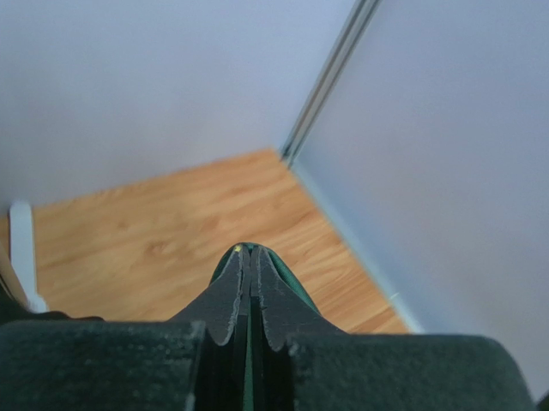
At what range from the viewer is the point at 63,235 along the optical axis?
1.985 ft

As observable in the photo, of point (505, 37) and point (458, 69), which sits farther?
point (458, 69)

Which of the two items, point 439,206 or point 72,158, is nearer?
point 72,158

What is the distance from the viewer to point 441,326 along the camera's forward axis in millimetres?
747

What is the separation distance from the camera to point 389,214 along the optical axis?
30.54 inches

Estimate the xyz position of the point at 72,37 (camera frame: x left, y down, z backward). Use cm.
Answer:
(24.4, -20.3, -43.2)

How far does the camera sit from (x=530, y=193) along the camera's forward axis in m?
0.57

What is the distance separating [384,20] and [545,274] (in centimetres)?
49.5

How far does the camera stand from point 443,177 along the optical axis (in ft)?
2.18

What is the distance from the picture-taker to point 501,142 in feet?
1.90

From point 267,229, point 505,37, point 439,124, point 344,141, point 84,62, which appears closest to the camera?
point 84,62

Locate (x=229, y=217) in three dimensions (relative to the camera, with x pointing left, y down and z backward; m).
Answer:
(0.093, 0.024, -0.750)

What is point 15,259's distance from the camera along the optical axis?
21.29 inches

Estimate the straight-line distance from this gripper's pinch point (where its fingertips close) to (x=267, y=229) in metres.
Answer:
0.62

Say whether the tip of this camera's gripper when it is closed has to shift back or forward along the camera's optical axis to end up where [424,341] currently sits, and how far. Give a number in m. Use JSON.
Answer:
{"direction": "back", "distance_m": 0.116}

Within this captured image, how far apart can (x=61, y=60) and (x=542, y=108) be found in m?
0.64

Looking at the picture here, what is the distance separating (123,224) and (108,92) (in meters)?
0.24

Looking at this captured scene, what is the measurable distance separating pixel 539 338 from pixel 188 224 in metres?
0.62

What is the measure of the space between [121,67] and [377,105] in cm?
46.9

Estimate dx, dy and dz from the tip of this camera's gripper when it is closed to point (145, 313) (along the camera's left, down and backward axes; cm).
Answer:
(19.7, 15.4, -42.9)

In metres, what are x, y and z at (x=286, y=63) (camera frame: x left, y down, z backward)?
(-0.022, -0.264, -0.693)

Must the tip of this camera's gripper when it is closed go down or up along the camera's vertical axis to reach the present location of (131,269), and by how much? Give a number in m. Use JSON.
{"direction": "down", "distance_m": 0.089}

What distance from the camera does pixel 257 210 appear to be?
787 mm

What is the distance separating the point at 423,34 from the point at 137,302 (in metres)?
0.64

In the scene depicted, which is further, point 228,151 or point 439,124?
point 228,151

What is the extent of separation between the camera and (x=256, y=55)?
24.85 inches

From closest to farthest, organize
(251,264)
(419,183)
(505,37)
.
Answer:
(251,264) → (505,37) → (419,183)
